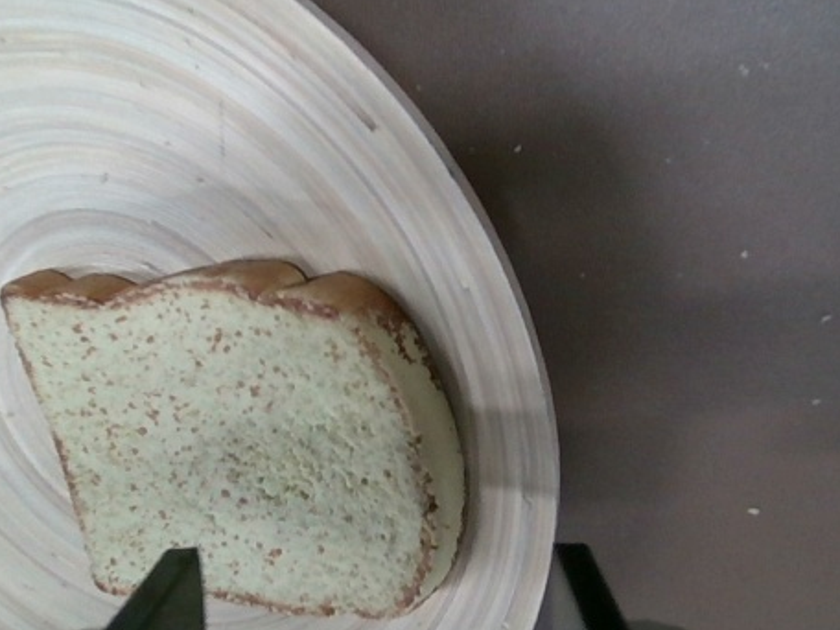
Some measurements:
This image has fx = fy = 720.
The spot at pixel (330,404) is 4.0 cm above the table.
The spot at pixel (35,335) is 3.5 cm above the table.
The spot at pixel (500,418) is 3.8 cm above the table.
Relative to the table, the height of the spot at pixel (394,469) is 4.4 cm.
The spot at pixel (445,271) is 3.7 cm above the table.
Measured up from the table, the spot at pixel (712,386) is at 0.0 cm.
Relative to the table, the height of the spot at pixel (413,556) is 4.5 cm.
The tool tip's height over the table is 7.5 cm.
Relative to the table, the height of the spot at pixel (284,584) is 3.9 cm.
